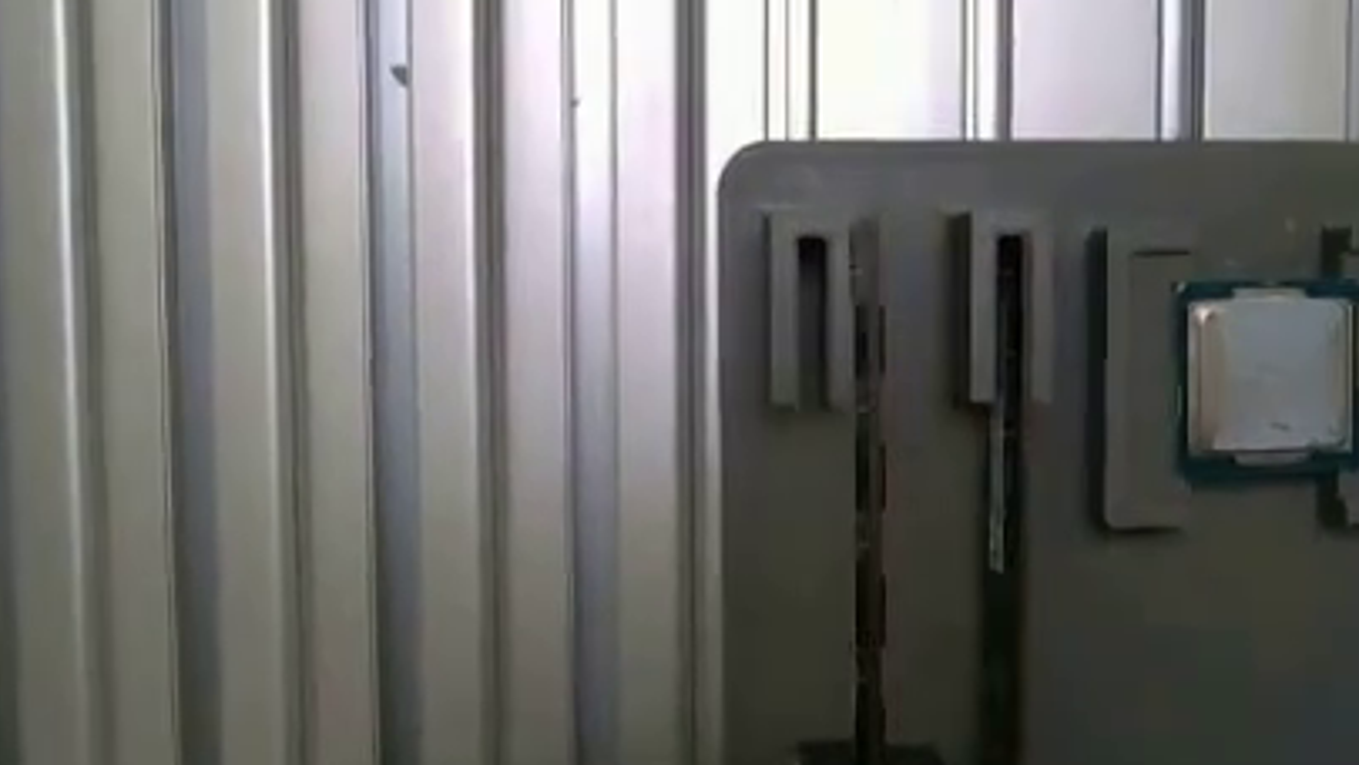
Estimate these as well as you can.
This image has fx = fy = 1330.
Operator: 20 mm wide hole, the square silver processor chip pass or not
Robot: Nope
